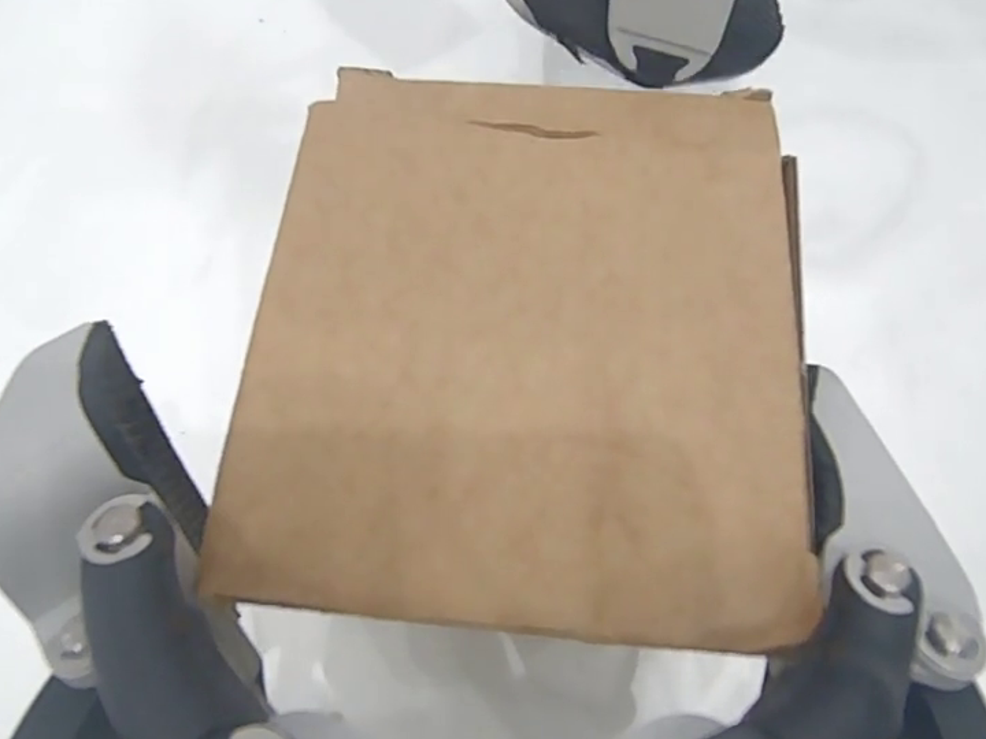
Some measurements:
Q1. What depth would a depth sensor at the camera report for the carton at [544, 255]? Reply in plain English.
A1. 10.7 centimeters, roughly.

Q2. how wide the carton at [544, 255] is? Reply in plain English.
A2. Around 8.4 centimeters across.

